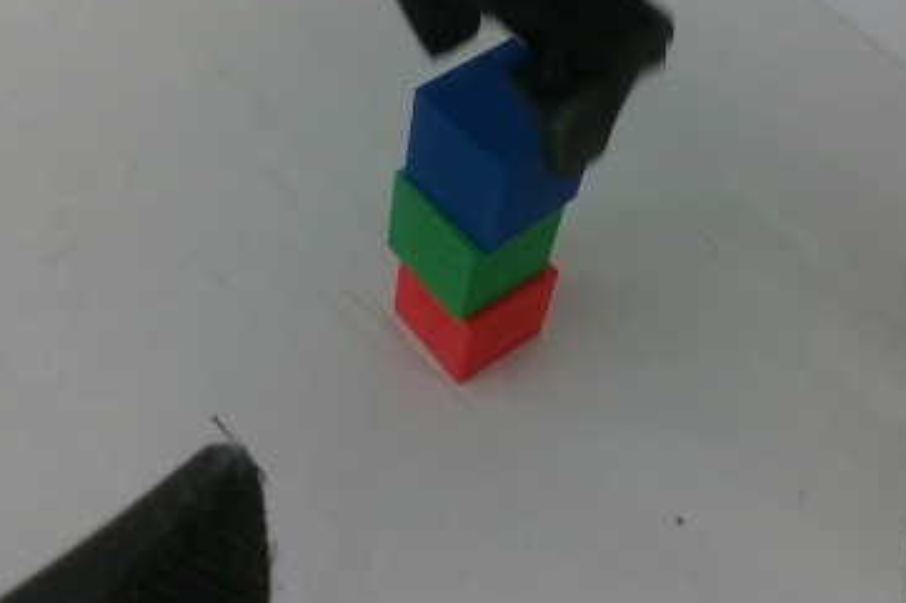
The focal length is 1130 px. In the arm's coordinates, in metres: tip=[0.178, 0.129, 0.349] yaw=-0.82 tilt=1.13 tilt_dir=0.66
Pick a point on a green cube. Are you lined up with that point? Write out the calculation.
Green cube: pixel (469, 273)
Going straight down, the gripper lands: below the picture
Error right in the picture: about 0.010 m
Error up in the picture: about 0.237 m
Picture right, in the arm's axes = (cos(yaw), sin(yaw)) = (cos(-0.82), sin(-0.82)) = (0.682, -0.731)
Picture up, in the arm's axes = (-sin(yaw), cos(yaw)) = (0.731, 0.682)
Move = error right * picture right + error up * picture up = 0.010 * (0.682, -0.731) + 0.237 * (0.731, 0.682) = (0.180, 0.154) m
Target = tip + move = (0.178, 0.129) + (0.180, 0.154) = (0.358, 0.283) m
Length of the move = sqrt(0.180^2 + 0.154^2) = 0.237 m
Lined up (within 0.02 m)? 0.237 >= 0.02, so no
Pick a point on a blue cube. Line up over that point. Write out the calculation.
Blue cube: pixel (474, 158)
Going straight down, the gripper lands: below the picture
Error right in the picture: about 0.004 m
Error up in the picture: about 0.240 m
Picture right, in the arm's axes = (cos(yaw), sin(yaw)) = (cos(-0.82), sin(-0.82)) = (0.682, -0.731)
Picture up, in the arm's axes = (-sin(yaw), cos(yaw)) = (0.731, 0.682)
Move = error right * picture right + error up * picture up = 0.004 * (0.682, -0.731) + 0.240 * (0.731, 0.682) = (0.178, 0.161) m
Target = tip + move = (0.178, 0.129) + (0.178, 0.161) = (0.356, 0.290) m
Length of the move = sqrt(0.178^2 + 0.161^2) = 0.240 m
Already lined up (within 0.02 m)? 0.240 >= 0.02, so no
